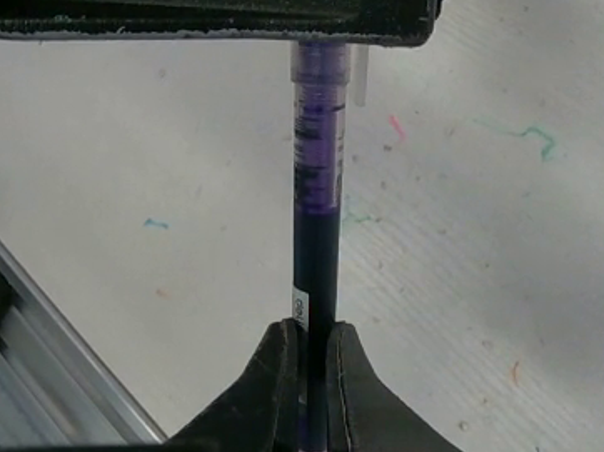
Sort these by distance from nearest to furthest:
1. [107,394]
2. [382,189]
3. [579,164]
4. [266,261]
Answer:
[579,164], [382,189], [266,261], [107,394]

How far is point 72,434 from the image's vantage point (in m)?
0.368

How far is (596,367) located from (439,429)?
6.9 cm

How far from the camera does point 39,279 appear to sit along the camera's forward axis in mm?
388

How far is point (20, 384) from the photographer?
38.7 centimetres

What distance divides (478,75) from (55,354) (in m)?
0.275

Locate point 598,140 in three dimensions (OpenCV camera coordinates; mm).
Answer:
(115, -33, 251)

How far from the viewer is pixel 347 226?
29.8 cm

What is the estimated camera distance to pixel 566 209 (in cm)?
25.5

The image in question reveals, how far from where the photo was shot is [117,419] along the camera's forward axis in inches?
13.95

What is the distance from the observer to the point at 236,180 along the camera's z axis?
32.7cm

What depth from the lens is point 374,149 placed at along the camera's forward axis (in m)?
0.293

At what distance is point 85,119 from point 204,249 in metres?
0.111

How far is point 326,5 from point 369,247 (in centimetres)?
19.6

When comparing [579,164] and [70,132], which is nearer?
[579,164]

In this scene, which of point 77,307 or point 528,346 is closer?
point 528,346

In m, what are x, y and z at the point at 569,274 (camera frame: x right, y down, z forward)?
(0.105, 0.019, 0.254)

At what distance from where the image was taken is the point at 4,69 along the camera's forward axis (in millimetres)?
408

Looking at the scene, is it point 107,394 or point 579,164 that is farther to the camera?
point 107,394

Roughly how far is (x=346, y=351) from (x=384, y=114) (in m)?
0.186

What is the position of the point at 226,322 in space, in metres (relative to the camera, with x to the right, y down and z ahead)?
(-0.038, 0.048, 0.327)

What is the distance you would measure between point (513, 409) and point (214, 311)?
149 mm

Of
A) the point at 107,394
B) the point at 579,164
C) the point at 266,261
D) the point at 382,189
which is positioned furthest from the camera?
the point at 107,394
